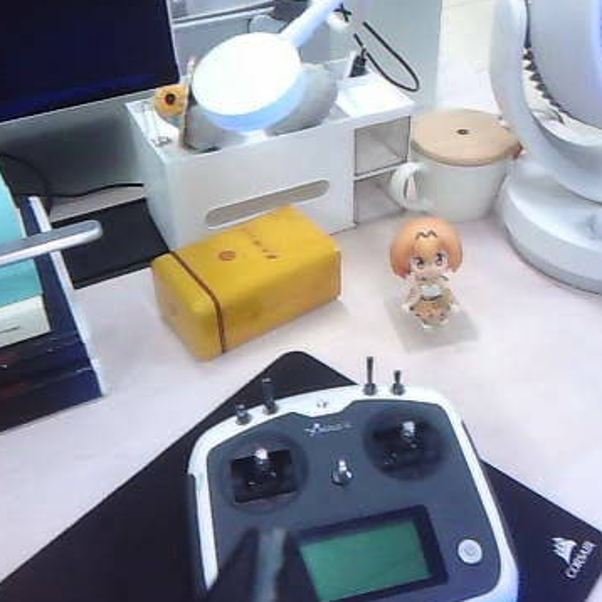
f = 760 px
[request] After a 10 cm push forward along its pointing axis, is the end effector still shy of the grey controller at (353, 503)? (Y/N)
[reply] Y
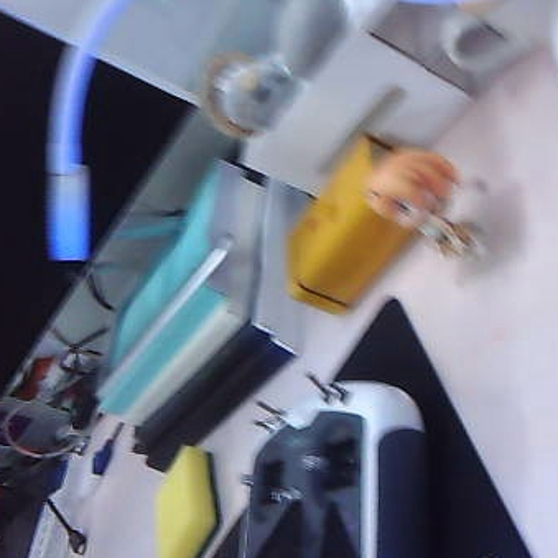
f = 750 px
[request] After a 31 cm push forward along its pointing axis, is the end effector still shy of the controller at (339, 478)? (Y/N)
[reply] N
